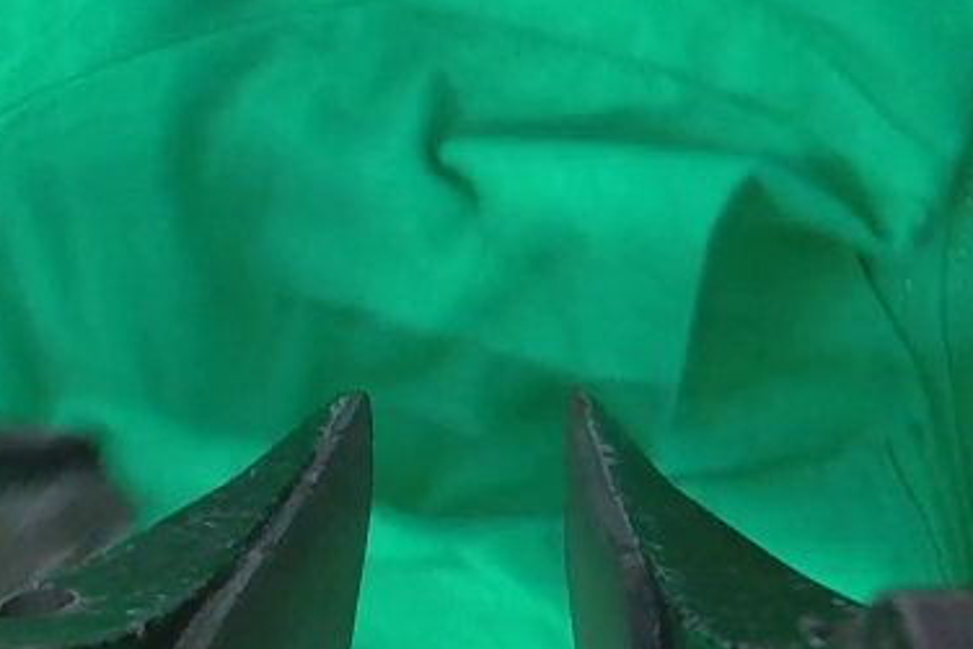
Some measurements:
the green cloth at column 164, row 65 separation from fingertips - 0.084 metres
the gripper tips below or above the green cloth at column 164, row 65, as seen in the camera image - below
